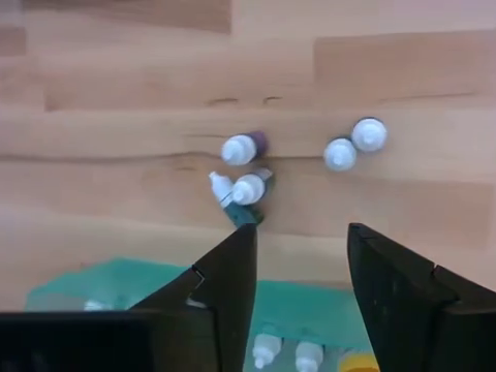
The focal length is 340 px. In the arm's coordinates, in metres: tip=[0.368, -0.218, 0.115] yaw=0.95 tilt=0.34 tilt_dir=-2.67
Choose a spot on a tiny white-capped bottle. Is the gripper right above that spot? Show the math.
Tiny white-capped bottle: pixel (266, 349)
Spot straight below the gripper: (348, 177)
Gap right in the picture ≈ -0.042 m
Gap up in the picture ≈ -0.108 m
Picture right, in the arm's axes = (cos(yaw), sin(yaw)) = (cos(0.95), sin(0.95)) = (0.582, 0.813)
Picture up, in the arm's axes = (-sin(yaw), cos(yaw)) = (-0.813, 0.582)
Move = gap right * picture right + gap up * picture up = -0.042 * (0.582, 0.813) + (-0.108) * (-0.813, 0.582) = (0.063, -0.097) m
Target = tip + move = (0.368, -0.218) + (0.063, -0.097) = (0.431, -0.315) m
Length of the move = sqrt(0.063^2 + (-0.097)^2) = 0.116 m
Lined up (within 0.02 m)? 0.116 >= 0.02, so no
